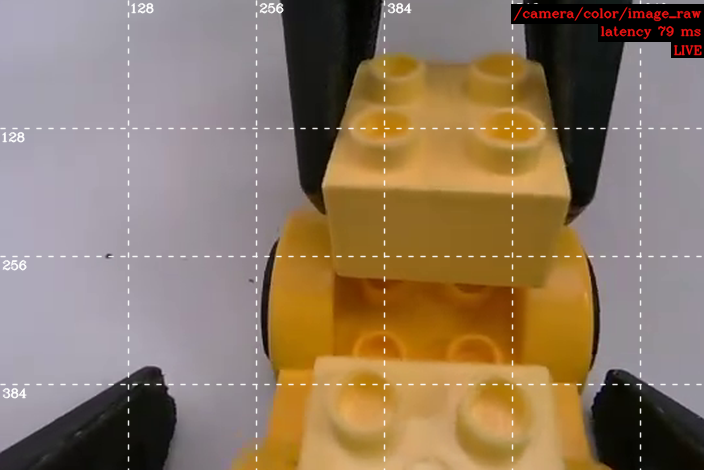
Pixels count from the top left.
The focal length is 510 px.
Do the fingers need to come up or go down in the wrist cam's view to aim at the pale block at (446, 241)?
Up.
